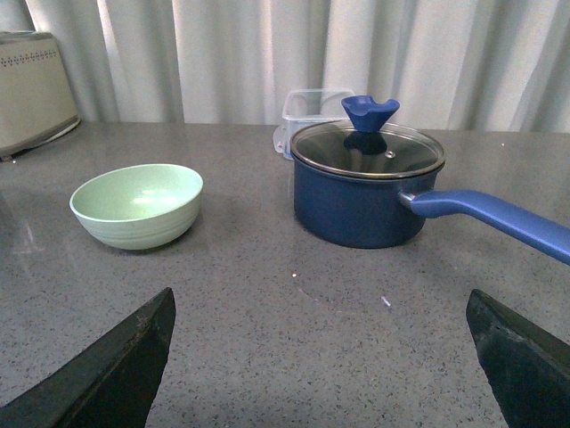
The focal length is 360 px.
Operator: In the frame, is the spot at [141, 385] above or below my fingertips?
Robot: below
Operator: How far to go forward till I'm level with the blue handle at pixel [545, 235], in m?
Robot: 0.125m
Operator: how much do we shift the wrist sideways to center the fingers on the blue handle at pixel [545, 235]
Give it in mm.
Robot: right by 167mm
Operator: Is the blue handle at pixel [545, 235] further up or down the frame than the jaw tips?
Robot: up
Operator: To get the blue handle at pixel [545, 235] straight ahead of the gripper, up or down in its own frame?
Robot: down
